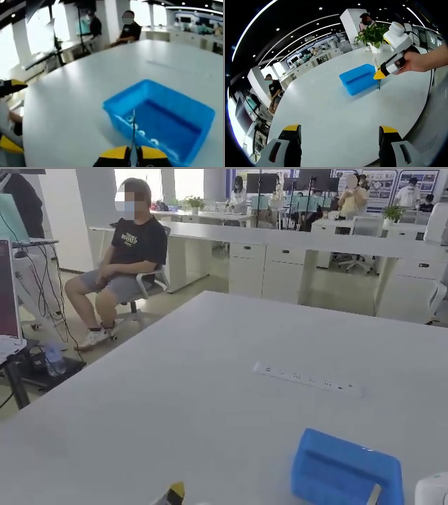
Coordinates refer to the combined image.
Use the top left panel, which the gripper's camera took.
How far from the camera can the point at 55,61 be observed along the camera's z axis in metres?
1.770

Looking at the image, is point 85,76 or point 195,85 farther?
point 85,76

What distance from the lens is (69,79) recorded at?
1.562 feet

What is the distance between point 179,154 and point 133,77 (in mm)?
293

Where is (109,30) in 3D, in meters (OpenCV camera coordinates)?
(-0.146, -2.062, 3.924)

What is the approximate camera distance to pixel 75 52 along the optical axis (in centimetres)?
257.1

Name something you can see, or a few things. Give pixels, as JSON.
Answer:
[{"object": "tweezers", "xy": [133, 131]}]

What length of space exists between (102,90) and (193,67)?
39.5 centimetres

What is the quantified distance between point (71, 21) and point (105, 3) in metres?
1.429

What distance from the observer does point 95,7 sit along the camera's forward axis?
1.457m

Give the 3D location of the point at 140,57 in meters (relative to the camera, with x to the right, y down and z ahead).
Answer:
(0.153, -0.141, 0.565)

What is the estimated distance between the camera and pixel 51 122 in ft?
0.846

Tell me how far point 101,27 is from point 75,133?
2666 mm

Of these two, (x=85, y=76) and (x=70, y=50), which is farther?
(x=70, y=50)

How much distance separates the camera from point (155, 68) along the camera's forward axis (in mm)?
415

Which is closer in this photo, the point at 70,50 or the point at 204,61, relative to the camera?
the point at 204,61

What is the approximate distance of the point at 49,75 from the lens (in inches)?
24.49

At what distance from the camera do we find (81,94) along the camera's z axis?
0.346 metres
